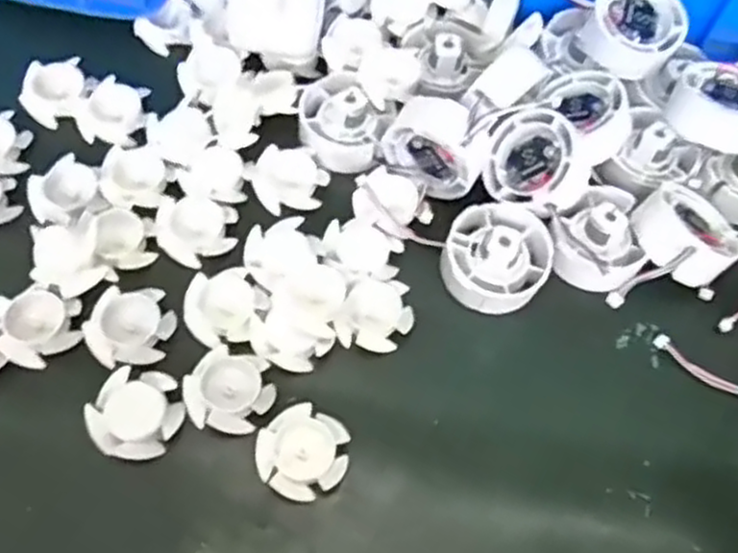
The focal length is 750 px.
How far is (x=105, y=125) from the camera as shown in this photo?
1.362ft

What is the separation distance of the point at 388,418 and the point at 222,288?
0.347 ft

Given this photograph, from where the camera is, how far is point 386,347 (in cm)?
37.7

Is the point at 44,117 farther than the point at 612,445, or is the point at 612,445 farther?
the point at 44,117

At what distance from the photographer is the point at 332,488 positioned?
34.0 centimetres

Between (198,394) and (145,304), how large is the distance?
5.5 cm

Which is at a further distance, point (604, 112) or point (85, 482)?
point (604, 112)

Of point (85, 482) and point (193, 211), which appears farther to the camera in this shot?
point (193, 211)

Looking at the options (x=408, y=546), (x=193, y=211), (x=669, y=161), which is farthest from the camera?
(x=669, y=161)

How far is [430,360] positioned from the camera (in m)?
0.378

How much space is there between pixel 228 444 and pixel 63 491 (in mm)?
84

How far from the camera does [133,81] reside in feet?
1.403

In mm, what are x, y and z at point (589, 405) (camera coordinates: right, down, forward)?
(110, 65, 374)

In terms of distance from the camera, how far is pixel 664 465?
36.6 centimetres

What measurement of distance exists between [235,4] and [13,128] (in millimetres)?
138

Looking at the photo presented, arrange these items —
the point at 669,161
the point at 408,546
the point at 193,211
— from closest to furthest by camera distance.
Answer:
the point at 408,546 < the point at 193,211 < the point at 669,161

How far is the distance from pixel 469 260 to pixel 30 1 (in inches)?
11.90

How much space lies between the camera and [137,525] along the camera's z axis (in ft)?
1.135

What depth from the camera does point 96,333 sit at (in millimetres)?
358

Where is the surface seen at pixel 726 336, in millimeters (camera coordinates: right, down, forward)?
(190, 32, 397)

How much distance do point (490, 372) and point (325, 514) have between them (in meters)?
0.109

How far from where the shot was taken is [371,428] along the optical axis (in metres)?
0.356

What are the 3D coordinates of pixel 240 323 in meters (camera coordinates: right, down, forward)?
(-0.063, 0.023, 0.367)
